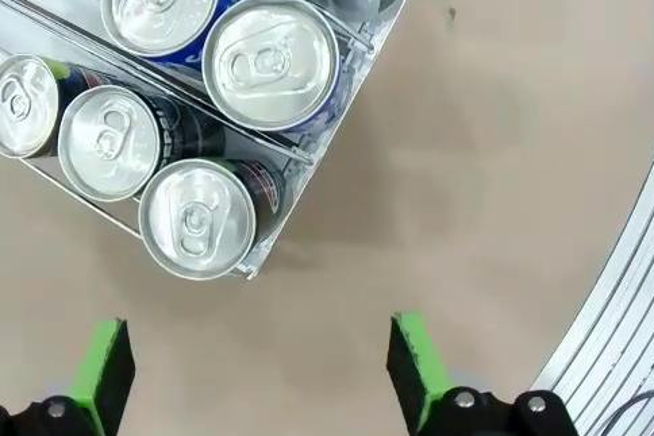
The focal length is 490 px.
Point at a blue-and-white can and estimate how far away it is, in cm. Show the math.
Pixel: (273, 76)
Edge pixels: (203, 64), (339, 64)
Span in pixels = 339 - 203 = 136 px
True span ≈ 5.1 cm
Distance from the camera = focal length · true span / span in pixels = 490 · 5.1 / 136 = 18.4 cm
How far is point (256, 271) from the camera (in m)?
0.324
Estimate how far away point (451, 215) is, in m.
0.305
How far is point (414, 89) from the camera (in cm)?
30.5
